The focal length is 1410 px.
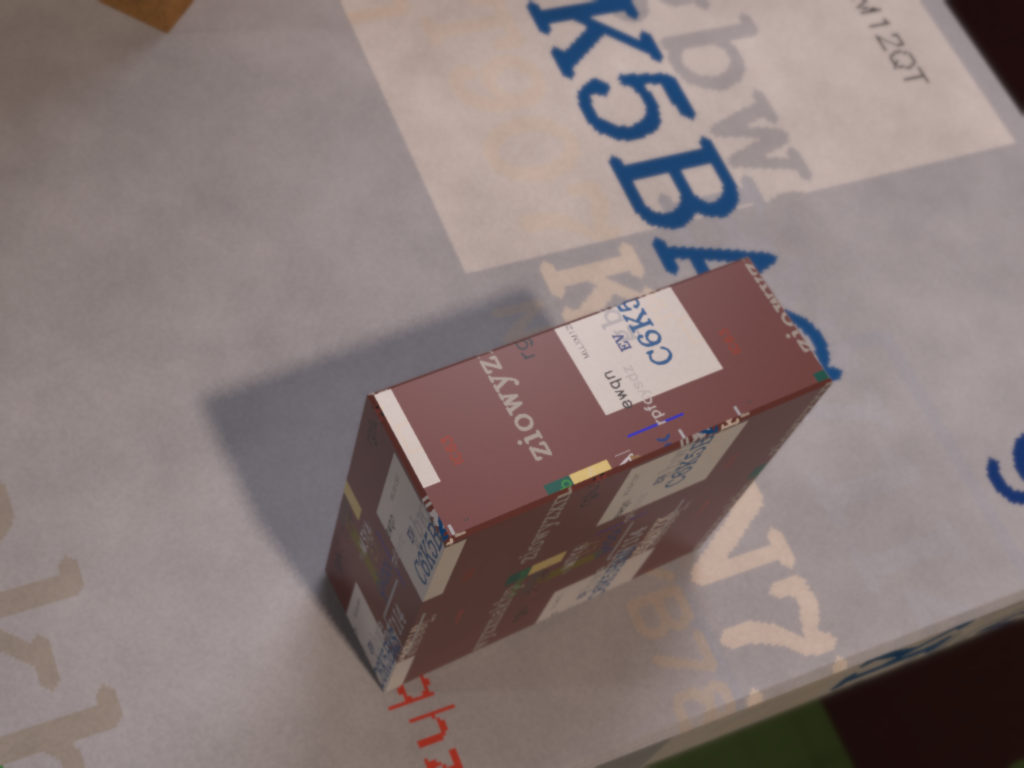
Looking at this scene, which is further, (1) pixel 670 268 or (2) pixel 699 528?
(1) pixel 670 268

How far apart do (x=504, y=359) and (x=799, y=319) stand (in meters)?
0.135

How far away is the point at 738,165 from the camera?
369 millimetres

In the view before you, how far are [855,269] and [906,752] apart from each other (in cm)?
81.5

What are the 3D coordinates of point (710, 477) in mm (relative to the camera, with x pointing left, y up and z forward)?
(-37, -17, 262)

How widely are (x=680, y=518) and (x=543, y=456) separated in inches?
2.35

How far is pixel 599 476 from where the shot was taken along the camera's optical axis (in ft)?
0.747

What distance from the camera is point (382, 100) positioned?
1.167 ft

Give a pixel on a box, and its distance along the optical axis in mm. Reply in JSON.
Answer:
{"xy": [561, 465], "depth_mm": 227}

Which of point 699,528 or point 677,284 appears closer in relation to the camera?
point 677,284

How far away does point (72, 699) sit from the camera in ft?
0.878

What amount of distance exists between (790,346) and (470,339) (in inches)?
3.83

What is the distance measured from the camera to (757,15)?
1.309 ft

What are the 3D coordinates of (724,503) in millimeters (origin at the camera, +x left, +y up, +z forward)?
(-43, -24, 285)

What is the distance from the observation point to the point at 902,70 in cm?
40.0

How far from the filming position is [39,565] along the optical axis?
0.279 meters

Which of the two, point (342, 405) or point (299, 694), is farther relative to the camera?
point (342, 405)

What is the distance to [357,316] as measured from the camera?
323mm
